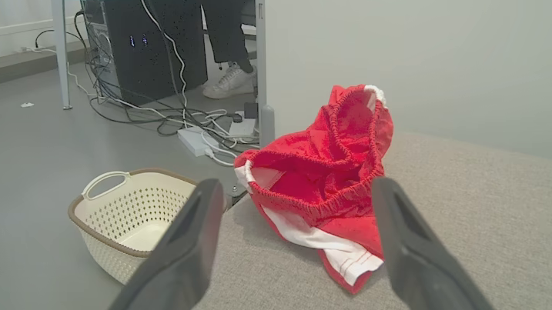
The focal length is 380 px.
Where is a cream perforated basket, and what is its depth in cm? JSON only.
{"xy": [122, 217], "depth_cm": 89.6}
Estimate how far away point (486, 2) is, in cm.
72.1
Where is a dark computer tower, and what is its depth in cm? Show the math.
Pixel: (136, 63)
Endpoints: (140, 1), (152, 101)
Size in pixels = sqrt((152 - 140)^2 + (101 - 1)^2) = 101 px
Actual size: about 44.9 cm
Depth = focal length * actual size / size in pixels = 380 * 44.9 / 101 = 168.9 cm
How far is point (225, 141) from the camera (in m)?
1.433
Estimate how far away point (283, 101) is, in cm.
103.2
